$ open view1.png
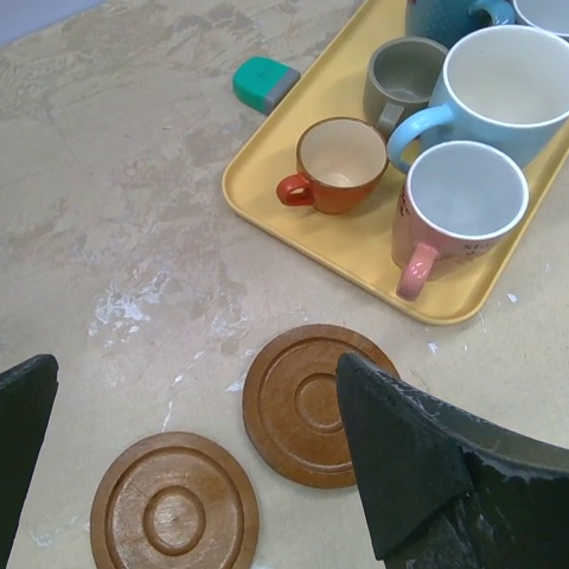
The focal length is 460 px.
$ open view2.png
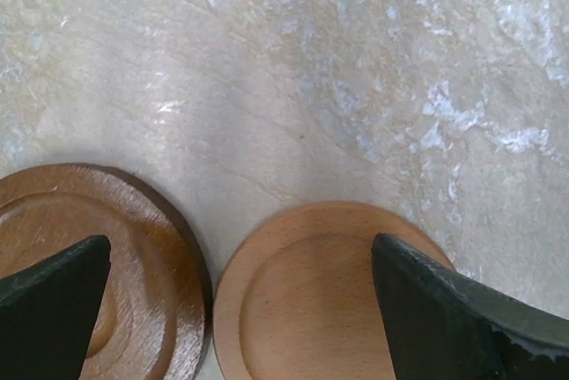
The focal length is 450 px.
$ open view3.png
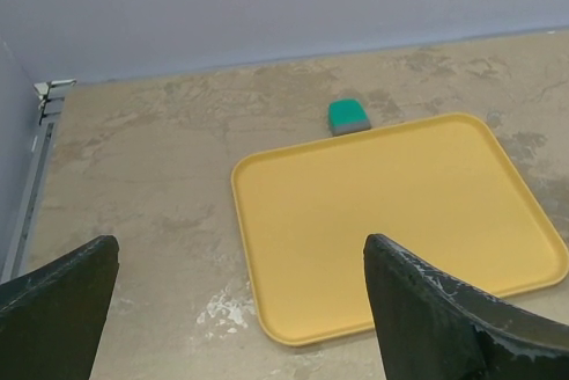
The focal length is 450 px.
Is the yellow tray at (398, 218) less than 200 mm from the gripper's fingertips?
No.
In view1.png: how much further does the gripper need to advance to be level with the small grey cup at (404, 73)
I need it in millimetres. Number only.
297
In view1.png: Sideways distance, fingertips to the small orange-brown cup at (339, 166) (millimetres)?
97 to the right
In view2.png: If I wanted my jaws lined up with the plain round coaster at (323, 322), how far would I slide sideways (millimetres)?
29 to the right
